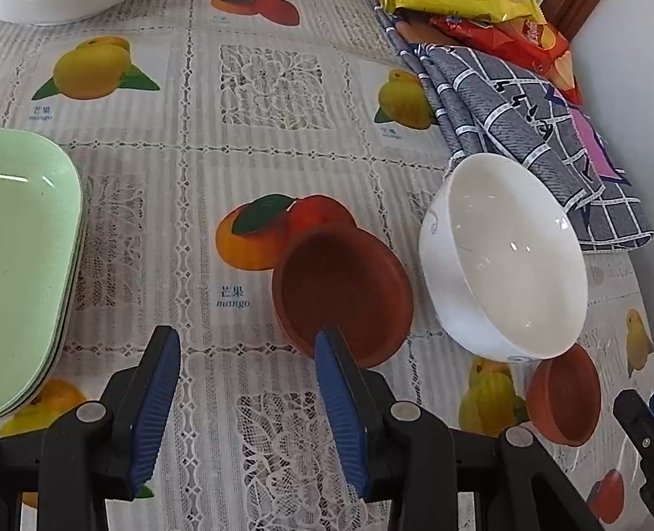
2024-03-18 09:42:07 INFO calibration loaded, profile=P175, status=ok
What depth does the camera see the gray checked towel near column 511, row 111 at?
0.258m, roughly.
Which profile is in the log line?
The log line gives the profile as P175.
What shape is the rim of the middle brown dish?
Round
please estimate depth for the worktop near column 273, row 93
Roughly 0.261m.
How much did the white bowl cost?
I can't tell its price from the photo.
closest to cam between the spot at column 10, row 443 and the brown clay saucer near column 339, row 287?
It's the spot at column 10, row 443.
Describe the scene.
A table is covered with a pale cloth printed with fruit and lace-like patterns. On it are brown dishes, a tilted white bowl, green dishes and a checked cloth, with shiny yellow and red packets at the back. Black gripper parts, some with blue ridged pads, reach in from the bottom and right edges.
